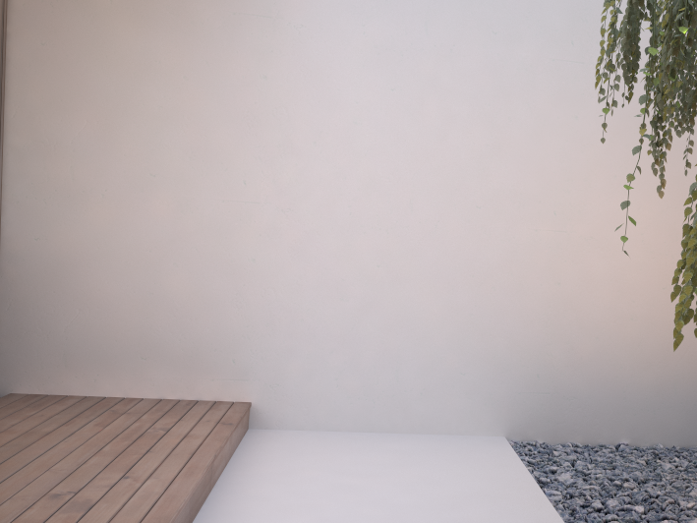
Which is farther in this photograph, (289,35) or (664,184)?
(289,35)

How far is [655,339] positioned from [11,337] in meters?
3.18

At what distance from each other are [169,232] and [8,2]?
1189 millimetres

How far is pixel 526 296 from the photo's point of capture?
14.2 ft

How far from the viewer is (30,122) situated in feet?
14.2

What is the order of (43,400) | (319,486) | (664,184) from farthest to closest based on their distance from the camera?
(43,400)
(319,486)
(664,184)

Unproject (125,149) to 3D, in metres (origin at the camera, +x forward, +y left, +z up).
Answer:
(4.34, 1.01, 0.50)

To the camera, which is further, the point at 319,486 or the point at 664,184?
the point at 319,486

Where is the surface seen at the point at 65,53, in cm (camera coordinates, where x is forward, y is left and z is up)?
(433, 125, 92)

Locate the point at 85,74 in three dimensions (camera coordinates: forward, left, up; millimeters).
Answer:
(4330, 1168, 836)

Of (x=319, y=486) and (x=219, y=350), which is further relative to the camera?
(x=219, y=350)

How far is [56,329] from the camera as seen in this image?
437 cm

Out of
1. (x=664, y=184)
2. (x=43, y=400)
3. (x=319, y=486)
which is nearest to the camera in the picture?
(x=664, y=184)

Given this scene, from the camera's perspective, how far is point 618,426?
434 centimetres

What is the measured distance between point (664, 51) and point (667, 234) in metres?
2.37

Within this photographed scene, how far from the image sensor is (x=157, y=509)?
2678 millimetres

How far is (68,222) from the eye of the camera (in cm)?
435

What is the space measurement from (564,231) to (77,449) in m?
2.45

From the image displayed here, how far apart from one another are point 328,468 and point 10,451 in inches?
45.8

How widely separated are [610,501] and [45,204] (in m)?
2.95

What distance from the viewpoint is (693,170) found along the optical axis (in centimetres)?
429

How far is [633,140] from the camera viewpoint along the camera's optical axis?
4.29 metres

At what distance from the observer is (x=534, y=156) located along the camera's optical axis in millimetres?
4301
